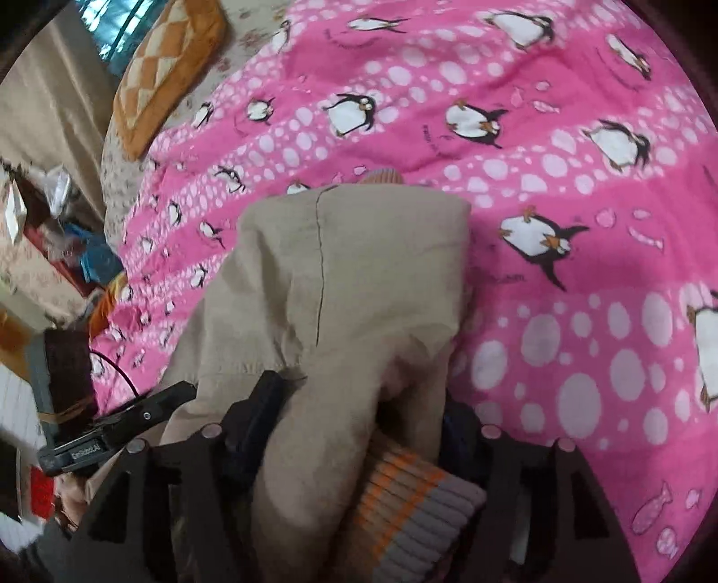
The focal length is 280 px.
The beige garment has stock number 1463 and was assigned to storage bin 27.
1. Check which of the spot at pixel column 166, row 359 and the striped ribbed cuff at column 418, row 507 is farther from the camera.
The spot at pixel column 166, row 359
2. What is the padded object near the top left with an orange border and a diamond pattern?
It is a cushion.
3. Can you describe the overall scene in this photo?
A beige garment with a grey and orange ribbed edge is held up close to the camera, with black gripper parts at the bottom of the view. Behind it is a bright pink sheet printed with penguins, fish and pale ovals. An orange and cream cushion and some household clutter can be seen toward the left.
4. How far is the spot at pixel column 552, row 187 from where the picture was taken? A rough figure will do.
12 centimetres
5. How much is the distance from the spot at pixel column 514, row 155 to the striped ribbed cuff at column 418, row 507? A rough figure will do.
21 centimetres
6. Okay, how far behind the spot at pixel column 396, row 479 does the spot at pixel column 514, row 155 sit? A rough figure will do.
8 centimetres
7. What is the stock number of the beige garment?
1463
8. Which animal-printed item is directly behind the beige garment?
The pink sheet
